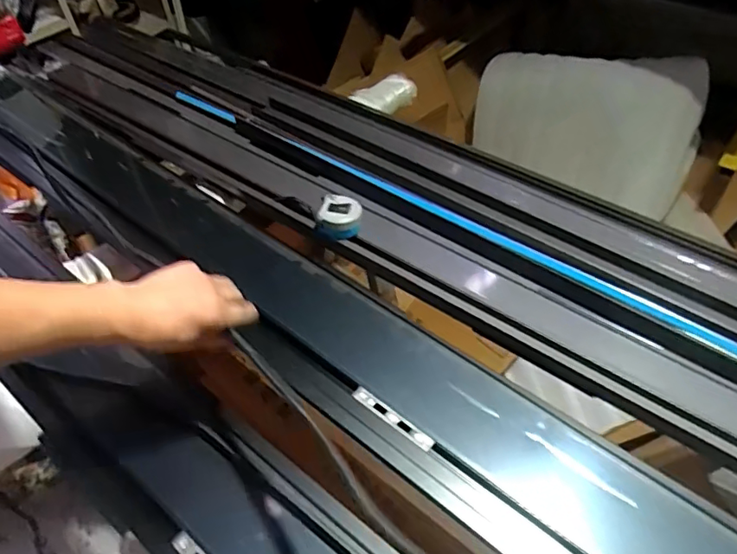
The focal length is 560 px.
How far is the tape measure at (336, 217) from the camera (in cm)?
87.0
